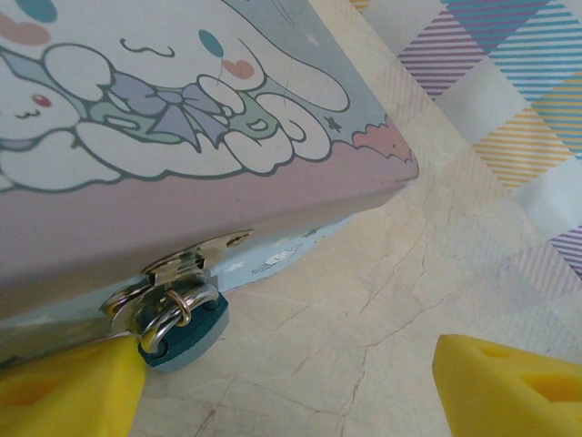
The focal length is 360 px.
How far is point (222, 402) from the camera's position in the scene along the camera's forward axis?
4.56 inches

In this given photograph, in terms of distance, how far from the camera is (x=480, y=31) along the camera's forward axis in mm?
476

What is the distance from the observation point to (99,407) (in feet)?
0.236

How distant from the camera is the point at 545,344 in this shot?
28.6cm

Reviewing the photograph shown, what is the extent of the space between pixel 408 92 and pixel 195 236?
434mm

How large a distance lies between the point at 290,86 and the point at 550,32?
513 mm

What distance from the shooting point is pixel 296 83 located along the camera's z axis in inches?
3.88

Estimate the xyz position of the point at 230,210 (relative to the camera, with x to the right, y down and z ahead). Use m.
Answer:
(-0.010, -0.002, 0.066)

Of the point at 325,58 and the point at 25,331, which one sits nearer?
the point at 25,331

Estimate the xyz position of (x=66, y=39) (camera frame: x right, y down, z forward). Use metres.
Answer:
(-0.039, -0.032, 0.063)

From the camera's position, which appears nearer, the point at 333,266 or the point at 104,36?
the point at 104,36

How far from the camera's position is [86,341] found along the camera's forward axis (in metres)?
0.086

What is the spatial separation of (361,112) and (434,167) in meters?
0.266

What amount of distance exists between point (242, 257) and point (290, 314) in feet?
0.217

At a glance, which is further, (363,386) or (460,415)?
(363,386)

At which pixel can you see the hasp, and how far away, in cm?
(195,261), 7.5 cm

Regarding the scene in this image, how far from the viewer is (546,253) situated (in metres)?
0.422

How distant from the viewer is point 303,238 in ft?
0.367
